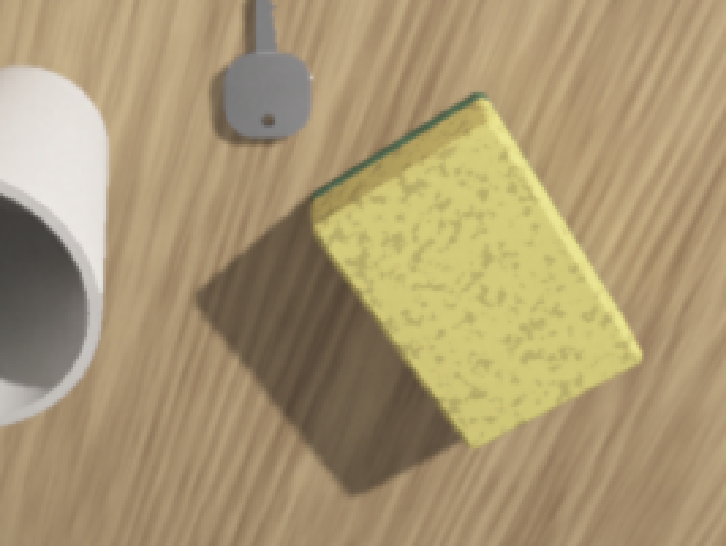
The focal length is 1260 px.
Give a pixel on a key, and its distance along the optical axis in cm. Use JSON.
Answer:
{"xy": [267, 82], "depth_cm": 37.5}

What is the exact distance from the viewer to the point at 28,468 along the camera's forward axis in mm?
438

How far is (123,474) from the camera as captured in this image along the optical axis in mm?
441

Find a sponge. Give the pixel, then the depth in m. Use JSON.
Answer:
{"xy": [471, 273], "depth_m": 0.381}

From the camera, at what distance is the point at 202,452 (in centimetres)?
43.9

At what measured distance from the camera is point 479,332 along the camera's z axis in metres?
0.390

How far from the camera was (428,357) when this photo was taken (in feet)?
1.290

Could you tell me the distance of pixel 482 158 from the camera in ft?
1.194

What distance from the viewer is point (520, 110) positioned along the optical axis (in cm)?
38.8
